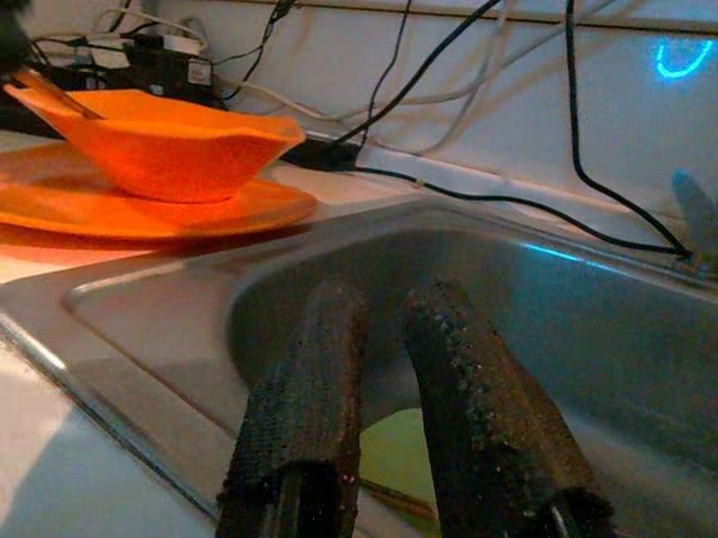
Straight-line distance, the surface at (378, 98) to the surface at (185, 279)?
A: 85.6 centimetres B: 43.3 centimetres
B
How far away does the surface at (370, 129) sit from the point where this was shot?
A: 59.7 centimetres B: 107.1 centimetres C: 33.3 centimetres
A
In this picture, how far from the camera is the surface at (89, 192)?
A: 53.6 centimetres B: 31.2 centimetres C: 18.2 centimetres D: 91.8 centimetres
B
